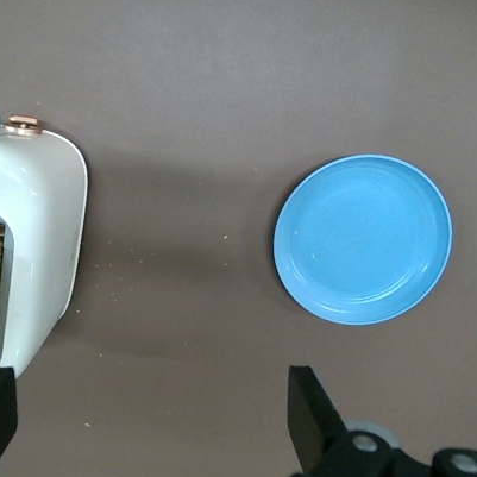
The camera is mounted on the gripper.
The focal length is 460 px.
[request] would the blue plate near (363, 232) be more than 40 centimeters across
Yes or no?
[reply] No.
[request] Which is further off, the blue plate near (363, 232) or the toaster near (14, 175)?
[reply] The blue plate.
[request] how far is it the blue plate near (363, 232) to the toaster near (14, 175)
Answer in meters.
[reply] 0.383 meters.
